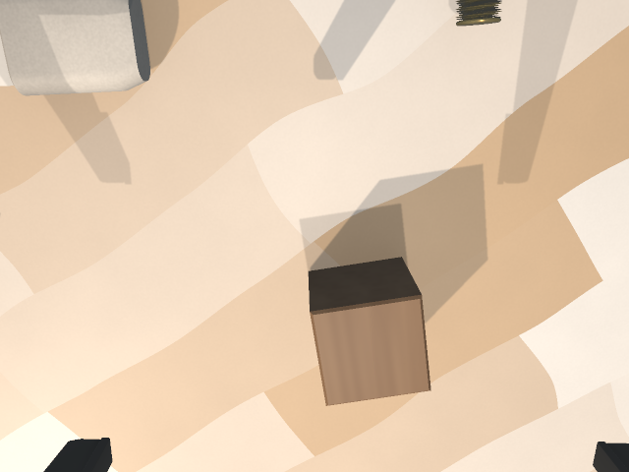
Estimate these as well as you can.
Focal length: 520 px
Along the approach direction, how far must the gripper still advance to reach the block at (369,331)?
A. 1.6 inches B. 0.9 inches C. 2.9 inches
A
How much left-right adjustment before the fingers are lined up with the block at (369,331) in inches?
0.3 inches to the right.
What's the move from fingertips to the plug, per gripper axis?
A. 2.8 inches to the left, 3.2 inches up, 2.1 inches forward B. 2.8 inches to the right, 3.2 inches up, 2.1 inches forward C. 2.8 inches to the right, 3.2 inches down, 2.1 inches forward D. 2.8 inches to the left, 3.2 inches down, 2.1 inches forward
A
